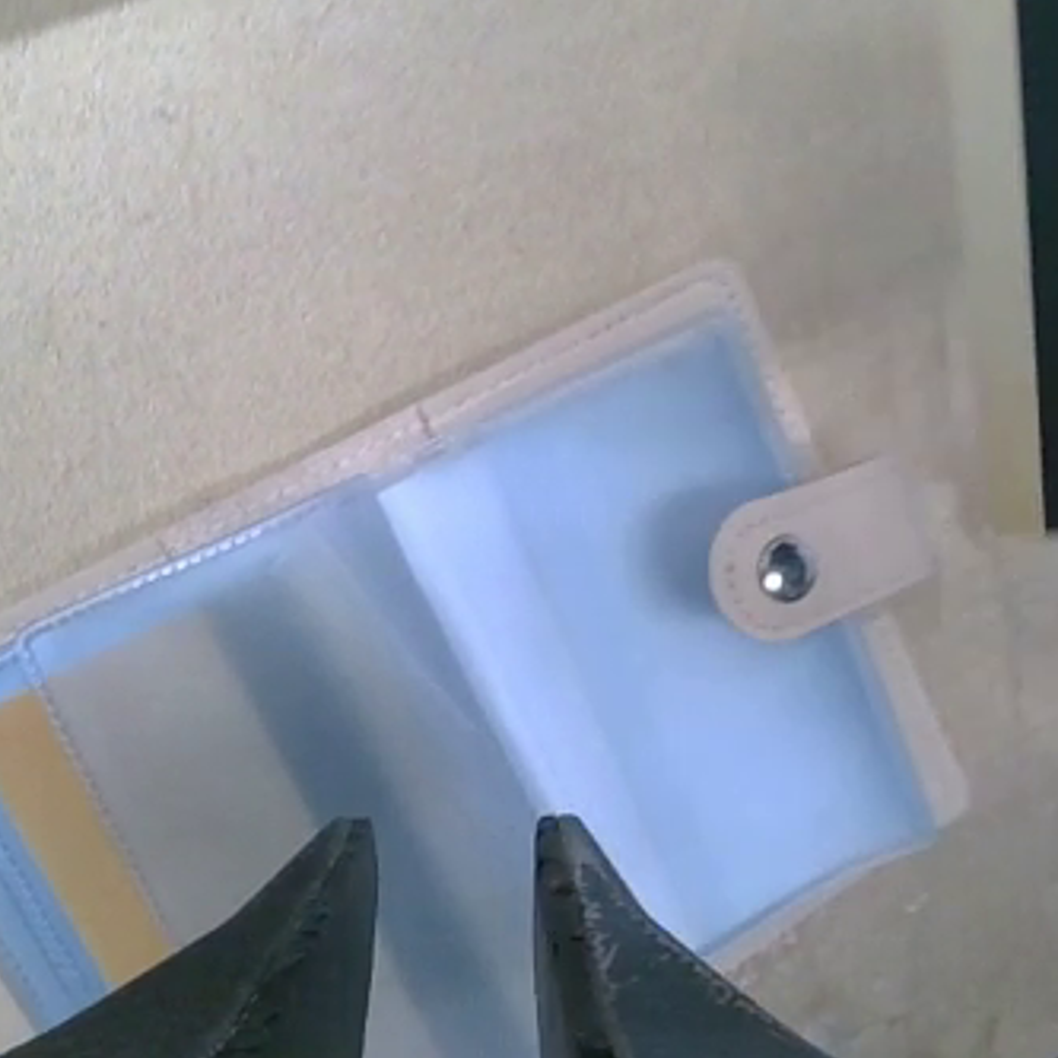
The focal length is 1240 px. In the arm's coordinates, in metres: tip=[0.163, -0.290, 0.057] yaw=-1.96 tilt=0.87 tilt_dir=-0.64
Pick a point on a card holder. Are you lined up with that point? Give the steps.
Card holder: at (452, 633)
Where the gripper would land, going straight down: (384, 801)
Gap right in the picture ≈ 0.011 m
Gap up in the picture ≈ 0.025 m
Picture right, in the arm's axes = (cos(yaw), sin(yaw)) = (cos(-1.96), sin(-1.96)) = (-0.379, -0.925)
Picture up, in the arm's axes = (-sin(yaw), cos(yaw)) = (0.925, -0.379)
Move = gap right × picture right + gap up × picture up = 0.011 × (-0.379, -0.925) + 0.025 × (0.925, -0.379) = (0.019, -0.020) m
Goal = tip + move = (0.163, -0.290) + (0.019, -0.020) = (0.182, -0.310) m
Distance to move = √(0.019² + (-0.020)²) = 0.028 m
Lined up (within 0.02 m)? 0.028 ≥ 0.02, so no
